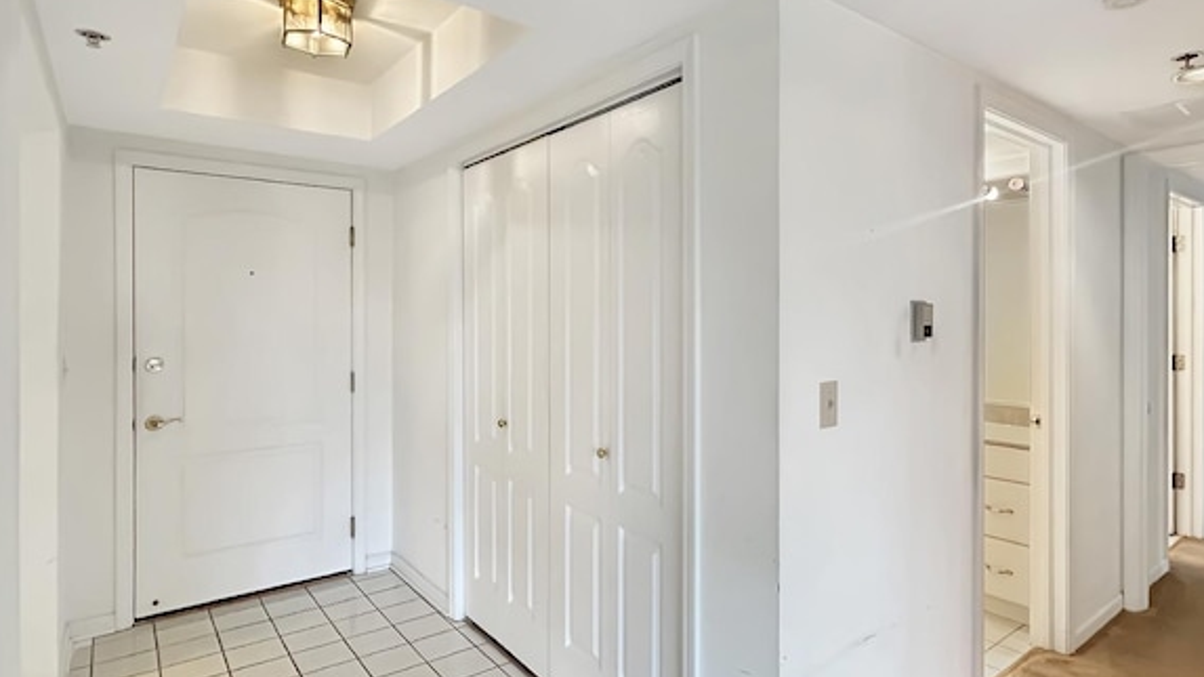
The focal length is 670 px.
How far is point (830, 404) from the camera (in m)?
1.677
